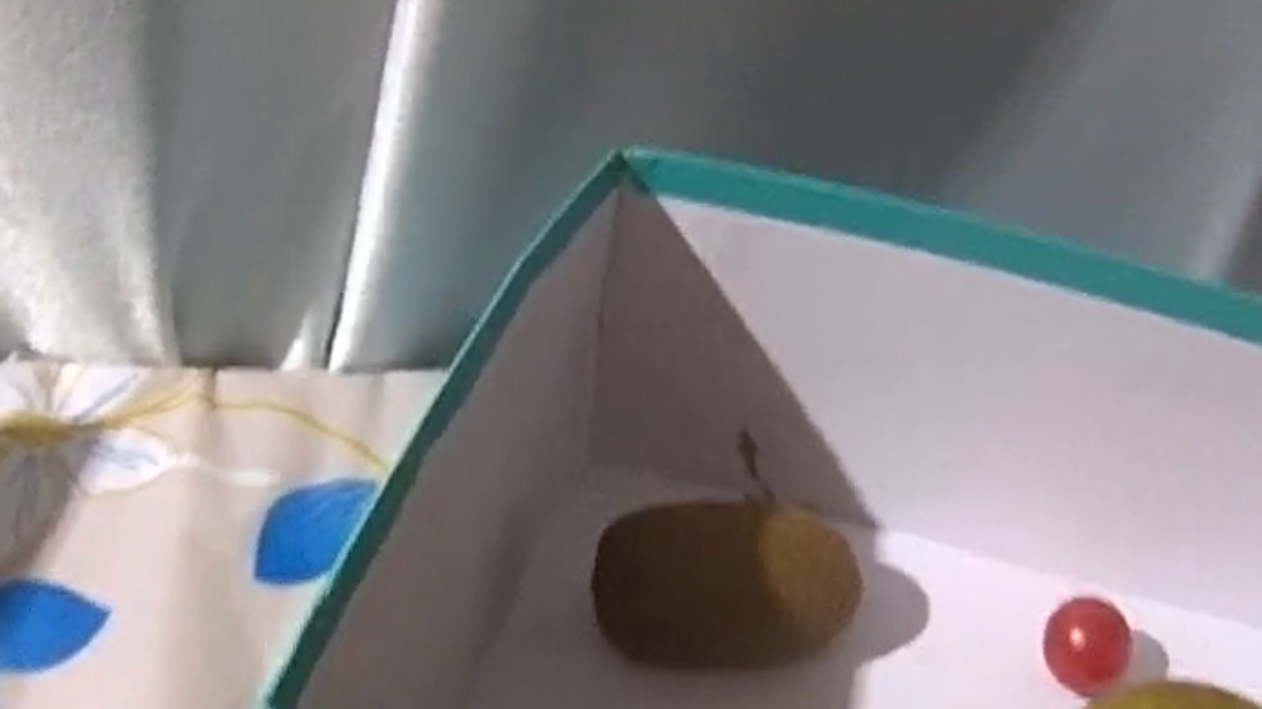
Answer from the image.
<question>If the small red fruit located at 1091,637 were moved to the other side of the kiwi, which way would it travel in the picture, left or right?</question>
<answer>left</answer>
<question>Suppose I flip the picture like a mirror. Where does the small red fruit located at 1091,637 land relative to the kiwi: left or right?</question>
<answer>left</answer>
